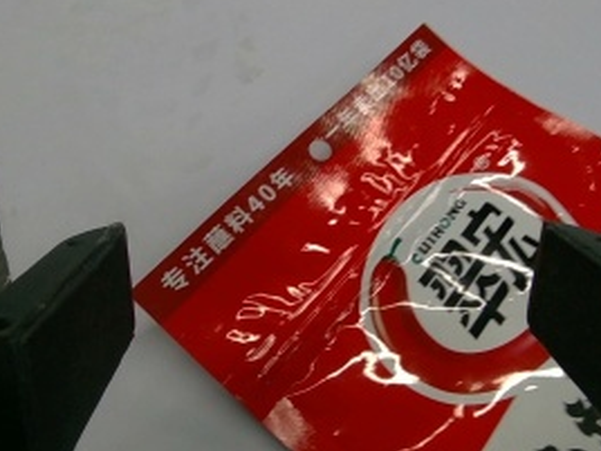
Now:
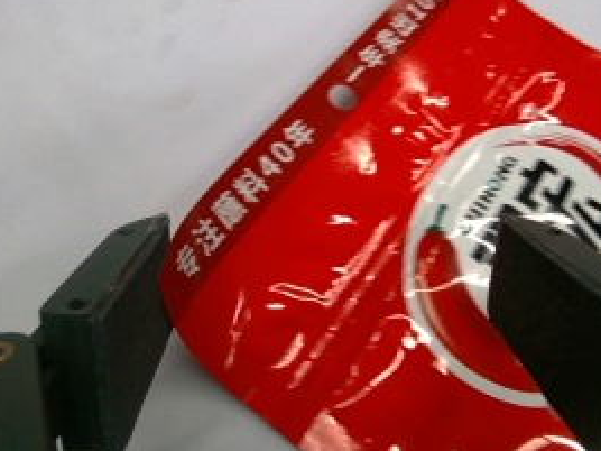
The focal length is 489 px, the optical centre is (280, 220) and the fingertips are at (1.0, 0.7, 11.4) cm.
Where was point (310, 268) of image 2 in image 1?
[282, 286]
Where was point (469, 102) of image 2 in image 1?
[429, 154]
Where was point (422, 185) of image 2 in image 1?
[383, 221]
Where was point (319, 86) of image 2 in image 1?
[301, 141]
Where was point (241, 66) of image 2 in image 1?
[247, 133]
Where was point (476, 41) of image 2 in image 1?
[439, 104]
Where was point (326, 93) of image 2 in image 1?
[307, 146]
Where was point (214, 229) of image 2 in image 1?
[204, 254]
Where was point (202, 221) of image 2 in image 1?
[194, 248]
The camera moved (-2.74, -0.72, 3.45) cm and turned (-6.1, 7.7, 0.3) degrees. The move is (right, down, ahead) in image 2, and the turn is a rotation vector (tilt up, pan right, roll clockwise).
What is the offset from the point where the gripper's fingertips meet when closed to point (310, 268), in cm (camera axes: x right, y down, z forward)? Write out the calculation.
Same point in image 1: (282, 286)
Lens distortion: small
With the camera's turn undone = (282, 286) rotated by (6.1, -7.7, -0.3) degrees = (216, 234)
Parallax in x = 216 - 310 = -94 px
Pixels from centre = 216 - 280 = -64 px
Depth = (focal length * move right - pixels from centre * move ahead) / parallax = (489 * (-2.74) - (-64) * 3.45) / (-94) = (-1339.86 - (-220.8)) / (-94) = -1119.06 / (-94) = 11.9 cm
Right of the camera = (x - centre x) * depth / focal length = (310 - 280) * 11.9 / 489 = 0.7 cm
Down from the camera = (y - centre y) * depth / focal length = (268 - 220) * 11.9 / 489 = 1.2 cm
From the fingertips = (right, down, depth) - fingertips = (0.7, 1.2, 11.9) - (1.0, 0.7, 11.4) = (-0.3, 0.5, 0.5) cm
Between the fingers? yes
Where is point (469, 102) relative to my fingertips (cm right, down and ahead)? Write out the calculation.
Same point in image 1: (429, 154)
Lens distortion: small
With the camera's turn undone = (429, 154) rotated by (6.1, -7.7, -0.3) degrees = (361, 102)
Parallax in x = 361 - 469 = -108 px
Pixels from centre = 361 - 280 = 81 px
Depth = (focal length * move right - pixels from centre * move ahead) / parallax = (489 * (-2.74) - 81 * 3.45) / (-108) = (-1339.86 - 279.45) / (-108) = -1619.31 / (-108) = 15.0 cm
Right of the camera = (x - centre x) * depth / focal length = (469 - 280) * 15.0 / 489 = 5.8 cm
Down from the camera = (y - centre y) * depth / focal length = (102 - 220) * 15.0 / 489 = -3.6 cm
From the fingertips = (right, down, depth) - fingertips = (5.8, -3.6, 15.0) - (1.0, 0.7, 11.4) = (4.8, -4.3, 3.6) cm
Between the fingers? no
